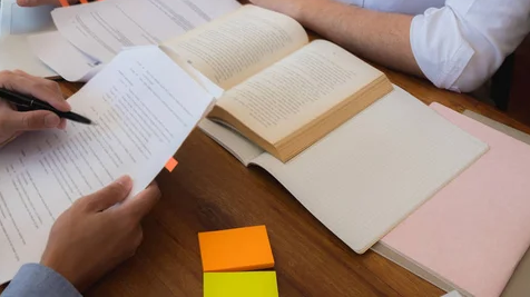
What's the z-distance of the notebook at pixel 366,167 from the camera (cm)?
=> 86.8 centimeters.
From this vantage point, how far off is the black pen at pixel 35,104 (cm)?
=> 89.0 centimeters.
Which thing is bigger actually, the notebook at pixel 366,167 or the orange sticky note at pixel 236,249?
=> The notebook.
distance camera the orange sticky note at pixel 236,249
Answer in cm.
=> 79.9 centimeters.
